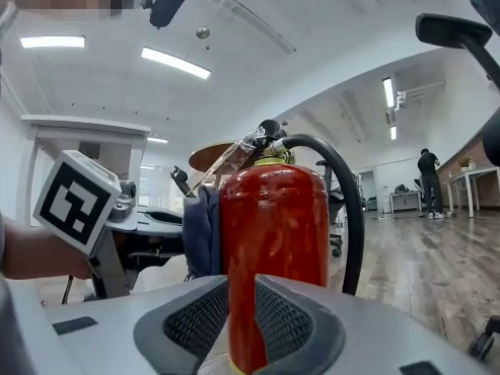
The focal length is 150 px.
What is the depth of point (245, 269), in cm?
13.2
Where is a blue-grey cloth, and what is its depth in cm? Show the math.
Position in the image: (200, 230)
Edge pixels: (182, 232), (219, 231)
Size in the image = sqrt((219 - 182)^2 + (232 - 231)^2) = 37 px
Real size: about 3.8 cm
Depth = focal length * real size / size in the image = 150 * 3.8 / 37 = 15.4 cm
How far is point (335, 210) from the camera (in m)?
1.21
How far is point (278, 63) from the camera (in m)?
2.52
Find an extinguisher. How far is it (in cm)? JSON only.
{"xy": [272, 203], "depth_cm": 12.7}
